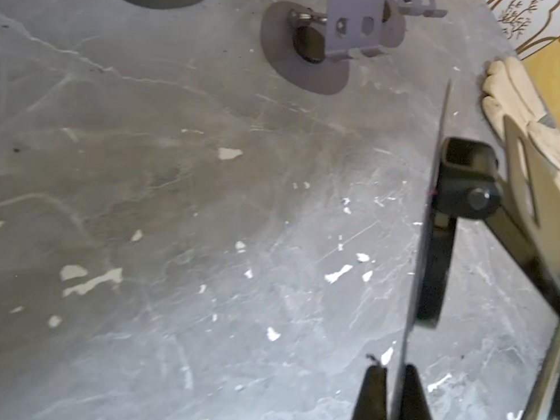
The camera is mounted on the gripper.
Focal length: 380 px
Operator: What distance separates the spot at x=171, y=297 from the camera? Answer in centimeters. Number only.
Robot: 23.4
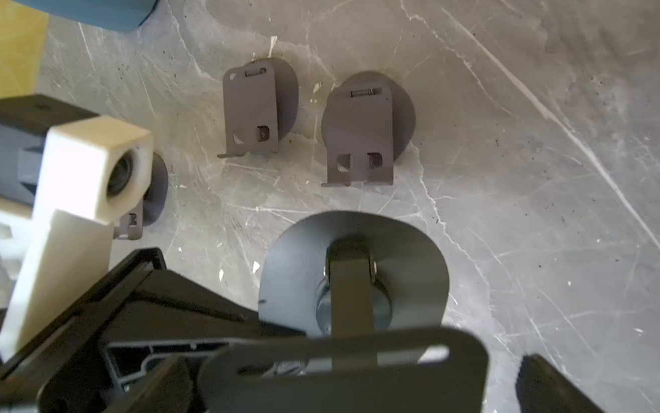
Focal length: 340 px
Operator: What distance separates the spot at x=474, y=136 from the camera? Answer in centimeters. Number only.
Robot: 26.3
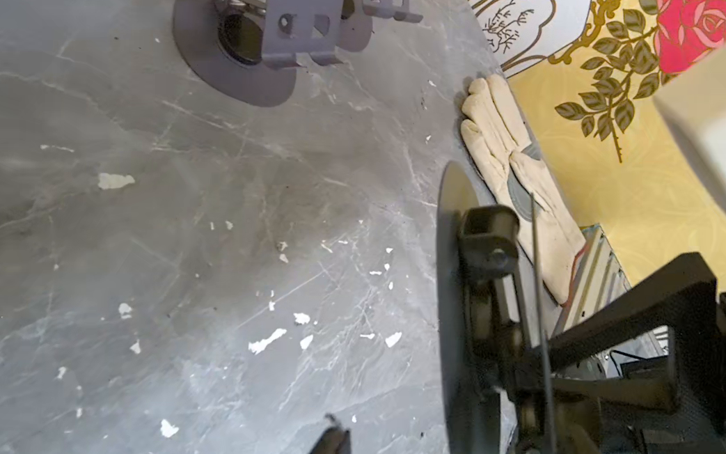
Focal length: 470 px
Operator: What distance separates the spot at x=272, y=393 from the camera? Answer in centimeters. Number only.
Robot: 27.1
